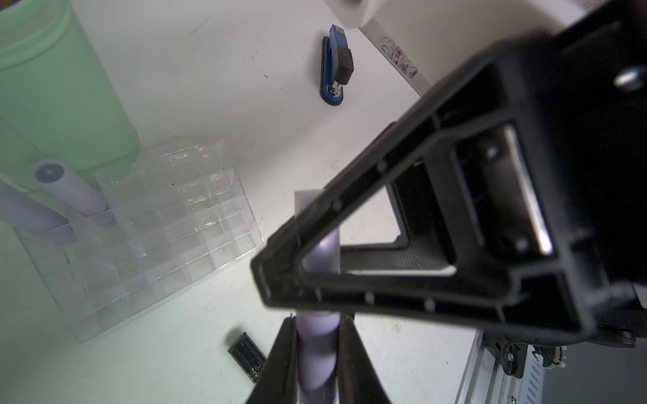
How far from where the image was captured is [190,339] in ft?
0.69

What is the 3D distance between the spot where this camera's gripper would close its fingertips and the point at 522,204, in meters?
0.08

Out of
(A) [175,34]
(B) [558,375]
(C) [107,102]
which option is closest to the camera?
(C) [107,102]

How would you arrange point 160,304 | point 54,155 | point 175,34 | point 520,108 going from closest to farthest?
point 520,108 → point 54,155 → point 160,304 → point 175,34

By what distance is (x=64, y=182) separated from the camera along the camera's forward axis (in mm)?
131

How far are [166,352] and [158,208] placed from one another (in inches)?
5.04

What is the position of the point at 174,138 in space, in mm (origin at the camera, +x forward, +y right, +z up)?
(270, -173, 68)

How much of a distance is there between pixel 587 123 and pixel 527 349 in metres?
0.48

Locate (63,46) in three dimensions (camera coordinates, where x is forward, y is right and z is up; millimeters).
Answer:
(138, -157, 87)

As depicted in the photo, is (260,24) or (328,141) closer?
(328,141)

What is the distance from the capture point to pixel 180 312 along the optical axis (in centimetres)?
21.4

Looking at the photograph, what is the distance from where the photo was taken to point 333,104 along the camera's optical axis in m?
0.39

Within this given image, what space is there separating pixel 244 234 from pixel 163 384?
137 millimetres

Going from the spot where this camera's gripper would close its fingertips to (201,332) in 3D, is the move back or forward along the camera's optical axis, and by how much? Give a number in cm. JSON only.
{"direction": "forward", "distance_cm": 12.0}

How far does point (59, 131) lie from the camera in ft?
0.50

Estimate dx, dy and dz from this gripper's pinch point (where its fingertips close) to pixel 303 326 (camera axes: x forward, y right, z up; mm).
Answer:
(-25, -5, 14)

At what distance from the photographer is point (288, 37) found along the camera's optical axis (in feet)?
1.35

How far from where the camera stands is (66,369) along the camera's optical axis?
6.92 inches

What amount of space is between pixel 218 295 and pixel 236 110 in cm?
22.4

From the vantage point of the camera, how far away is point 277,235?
63 mm

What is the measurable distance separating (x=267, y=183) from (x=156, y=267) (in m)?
0.14

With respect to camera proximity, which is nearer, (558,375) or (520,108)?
(520,108)

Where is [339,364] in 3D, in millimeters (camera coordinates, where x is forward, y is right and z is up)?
(66, 6, -45)

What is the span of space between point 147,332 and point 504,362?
44.8 cm

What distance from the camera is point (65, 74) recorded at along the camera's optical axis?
143 millimetres

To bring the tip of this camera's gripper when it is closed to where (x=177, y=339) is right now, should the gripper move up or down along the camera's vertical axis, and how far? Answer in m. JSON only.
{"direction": "down", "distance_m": 0.070}

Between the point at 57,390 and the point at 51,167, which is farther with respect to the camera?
the point at 57,390
